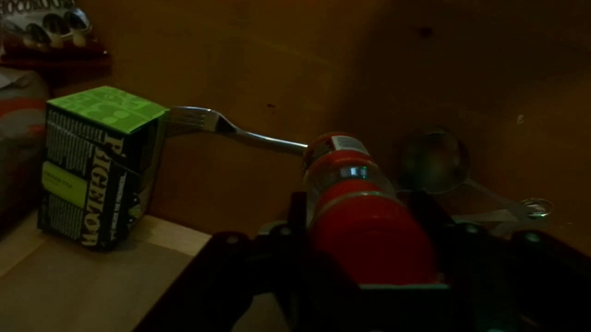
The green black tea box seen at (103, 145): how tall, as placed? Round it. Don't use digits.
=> nine centimetres
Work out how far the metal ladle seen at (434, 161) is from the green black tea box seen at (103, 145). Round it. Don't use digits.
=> thirty centimetres
